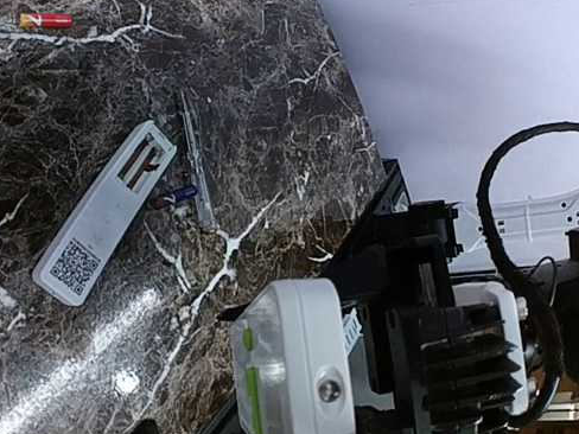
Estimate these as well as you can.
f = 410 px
Please tell me the depth of point 43,53 as seen from the camera. (Unit: millimeters) Leave out the unit. 240
Point 211,90 further away than point 332,409? Return a boolean. True
Please verify whether the lens is less than 200 mm from point 109,141. Return a boolean. False
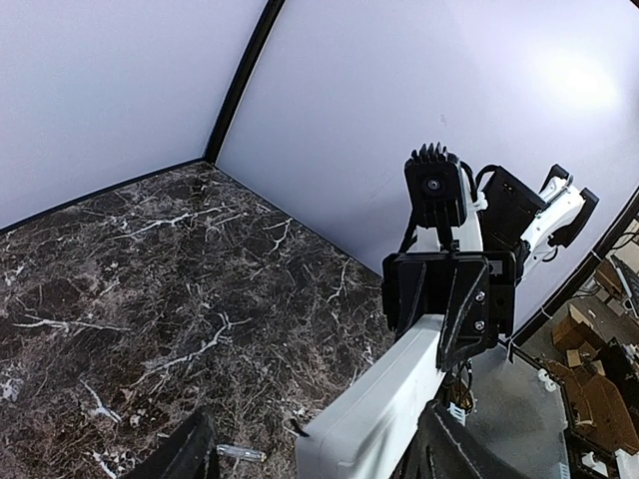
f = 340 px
Please tell me the depth of point 445,187 as seen from the camera. (Unit: millimeters) Leave out the unit. 202
Point 237,353 further away than point 455,14? Return a boolean. False
Please verify whether the lens is less than 300 mm from point 271,289. Return a boolean. False
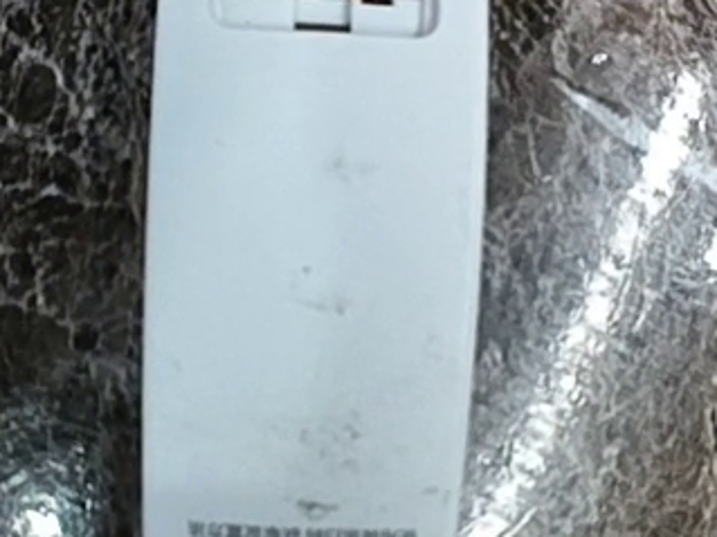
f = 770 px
Please tell me the depth of point 365,189 as seen from the camera. (Unit: millimeters) Leave out the unit. 77
Point 439,423 further away than point 504,147? Return a boolean. False
Please verify whether the lens is less than 52 mm from point 691,517. Return a boolean. False
